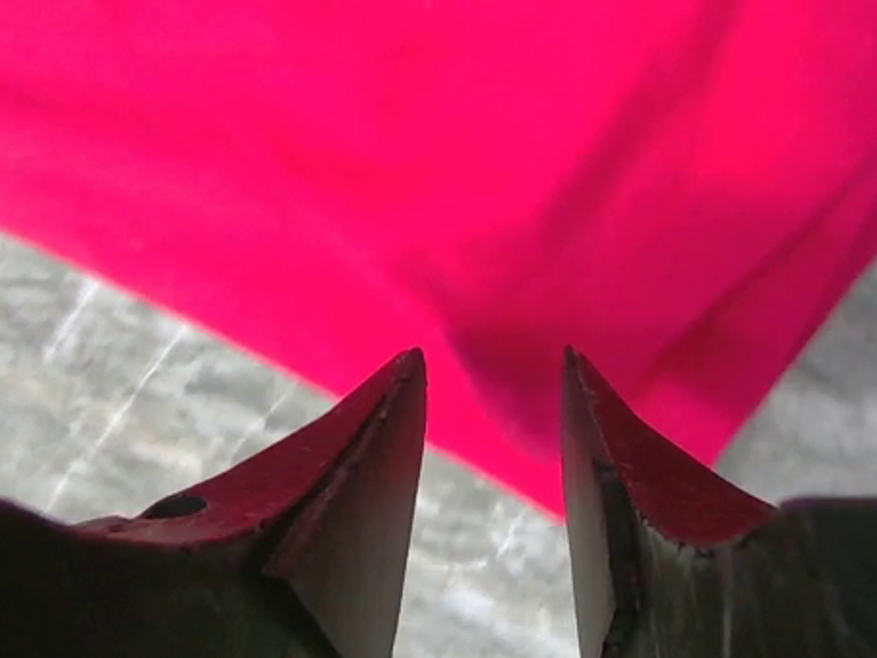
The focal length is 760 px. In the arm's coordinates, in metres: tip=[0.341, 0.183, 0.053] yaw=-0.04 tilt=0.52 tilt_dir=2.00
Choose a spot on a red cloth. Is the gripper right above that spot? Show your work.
Red cloth: at (486, 89)
Going straight down, the gripper lands at: (532, 297)
Offset right in the picture ≈ -0.010 m
Offset up in the picture ≈ 0.048 m
Picture right, in the arm's axes = (cos(yaw), sin(yaw)) = (cos(-0.04), sin(-0.04)) = (0.999, -0.040)
Picture up, in the arm's axes = (-sin(yaw), cos(yaw)) = (0.040, 0.999)
Move = offset right · picture right + offset up · picture up = -0.010 · (0.999, -0.040) + 0.048 · (0.040, 0.999) = (-0.008, 0.048) m
Target = tip + move = (0.341, 0.183) + (-0.008, 0.048) = (0.333, 0.231) m
Distance to move = √((-0.008)² + 0.048²) = 0.049 m
Lined up (within 0.02 m)? 0.049 ≥ 0.02, so no
